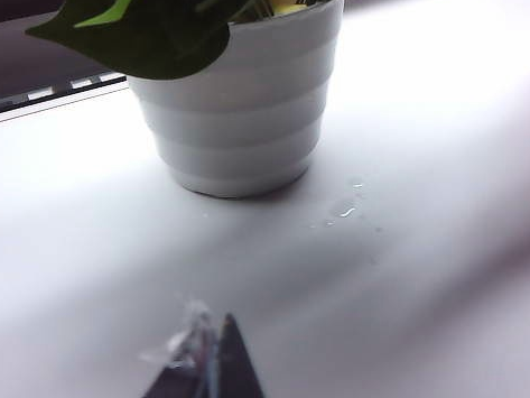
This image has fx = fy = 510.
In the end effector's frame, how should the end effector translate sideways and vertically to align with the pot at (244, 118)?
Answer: Left: 0.4cm and down: 6.0cm.
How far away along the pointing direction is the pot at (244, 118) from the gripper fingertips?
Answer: 20.2cm.
